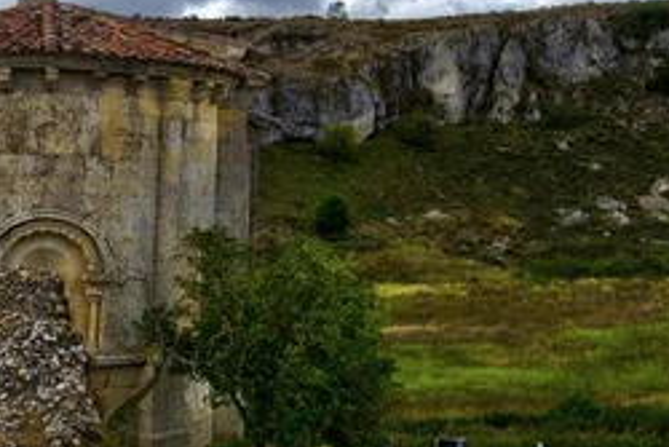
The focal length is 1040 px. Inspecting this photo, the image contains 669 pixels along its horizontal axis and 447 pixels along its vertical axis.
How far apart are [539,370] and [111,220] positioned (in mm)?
20022

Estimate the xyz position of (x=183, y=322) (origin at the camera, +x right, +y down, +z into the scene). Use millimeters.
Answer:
(-2101, 1375, 14456)

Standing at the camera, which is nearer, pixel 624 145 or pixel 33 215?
pixel 33 215

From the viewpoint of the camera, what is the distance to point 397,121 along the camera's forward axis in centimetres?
7699

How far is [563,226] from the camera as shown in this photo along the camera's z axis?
6340 cm

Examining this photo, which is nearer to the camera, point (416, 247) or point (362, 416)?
point (362, 416)

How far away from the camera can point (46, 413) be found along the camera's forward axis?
9505 millimetres

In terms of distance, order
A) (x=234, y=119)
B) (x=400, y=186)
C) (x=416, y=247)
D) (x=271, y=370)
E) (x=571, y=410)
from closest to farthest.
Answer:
(x=271, y=370), (x=234, y=119), (x=571, y=410), (x=416, y=247), (x=400, y=186)

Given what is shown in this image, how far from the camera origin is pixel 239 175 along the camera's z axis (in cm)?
1708

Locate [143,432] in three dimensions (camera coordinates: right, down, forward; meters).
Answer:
(-2.74, 2.98, 14.95)

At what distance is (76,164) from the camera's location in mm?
13608

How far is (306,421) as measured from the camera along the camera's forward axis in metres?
12.2

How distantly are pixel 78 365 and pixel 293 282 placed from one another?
292cm

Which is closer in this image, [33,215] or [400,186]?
[33,215]

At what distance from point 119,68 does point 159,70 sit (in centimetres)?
60

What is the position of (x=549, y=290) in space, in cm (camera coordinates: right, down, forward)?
(896, 272, 4699)

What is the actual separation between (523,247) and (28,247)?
47054mm

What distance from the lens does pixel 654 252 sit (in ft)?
185

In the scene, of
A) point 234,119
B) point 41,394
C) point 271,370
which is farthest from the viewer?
point 234,119

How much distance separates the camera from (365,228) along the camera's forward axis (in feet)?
196

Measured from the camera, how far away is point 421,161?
71689 millimetres

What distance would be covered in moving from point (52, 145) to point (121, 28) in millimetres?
2454

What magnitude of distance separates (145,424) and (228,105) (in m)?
5.15
